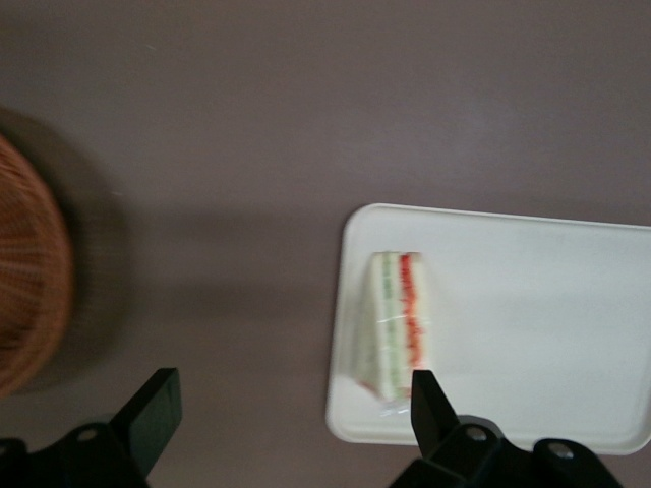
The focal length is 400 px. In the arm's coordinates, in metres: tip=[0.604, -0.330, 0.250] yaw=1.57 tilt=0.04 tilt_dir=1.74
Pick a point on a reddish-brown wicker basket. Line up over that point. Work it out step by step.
Reddish-brown wicker basket: pixel (35, 243)
Where the gripper would land: (306, 262)
Gap right in the image ≈ -0.258 m
Gap up in the image ≈ 0.026 m
Image right, in the arm's axes = (cos(yaw), sin(yaw)) = (cos(1.57), sin(1.57)) = (0.001, 1.000)
Image up, in the arm's axes = (-sin(yaw), cos(yaw)) = (-1.000, 0.001)
Move = gap right × image right + gap up × image up = -0.258 × (0.001, 1.000) + 0.026 × (-1.000, 0.001) = (-0.026, -0.258) m
New position = tip + move = (0.604, -0.330) + (-0.026, -0.258) = (0.578, -0.588) m
Length of the move = √((-0.026)² + (-0.258)²) = 0.259 m
Lined up already (within 0.02 m)? 0.259 ≥ 0.02, so no
